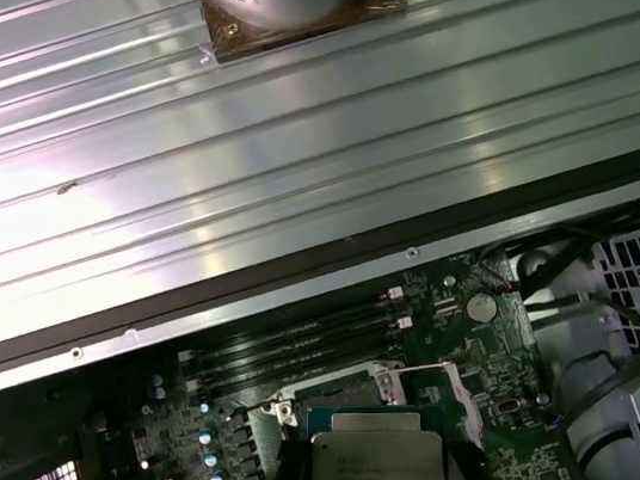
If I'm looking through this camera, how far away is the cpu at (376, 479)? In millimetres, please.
The depth of the cpu at (376, 479) is 145 mm.
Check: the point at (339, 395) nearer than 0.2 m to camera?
No
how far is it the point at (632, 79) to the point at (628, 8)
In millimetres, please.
The real-world distance between the point at (632, 79) and the point at (628, 8) is approximately 57 mm.
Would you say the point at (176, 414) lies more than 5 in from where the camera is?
Yes
